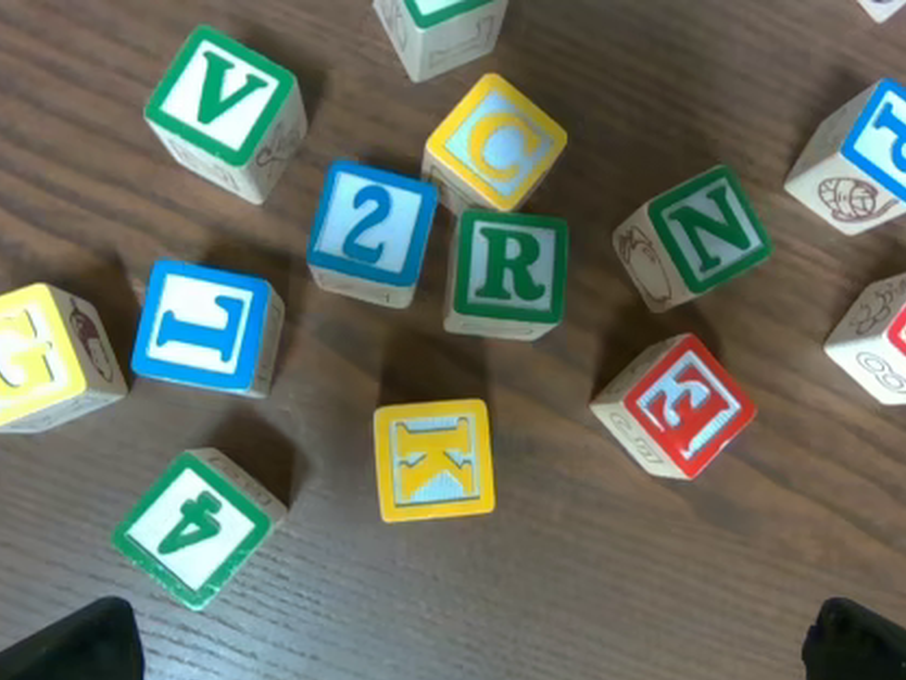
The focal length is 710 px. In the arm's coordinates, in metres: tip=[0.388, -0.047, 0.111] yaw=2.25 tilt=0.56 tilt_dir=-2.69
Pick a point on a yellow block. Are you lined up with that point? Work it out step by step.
Yellow block: pixel (435, 485)
Where the gripper would land: (408, 539)
Error right in the image ≈ 0.005 m
Error up in the image ≈ 0.017 m
Image right, in the arm's axes = (cos(yaw), sin(yaw)) = (cos(2.25), sin(2.25)) = (-0.628, 0.778)
Image up, in the arm's axes = (-sin(yaw), cos(yaw)) = (-0.778, -0.628)
Move = error right × image right + error up × image up = 0.005 × (-0.628, 0.778) + 0.017 × (-0.778, -0.628) = (-0.016, -0.007) m
Target = tip + move = (0.388, -0.047) + (-0.016, -0.007) = (0.372, -0.054) m
Length of the move = √((-0.016)² + (-0.007)²) = 0.017 m
Lined up (within 0.02 m)? 0.017 < 0.02, so yes
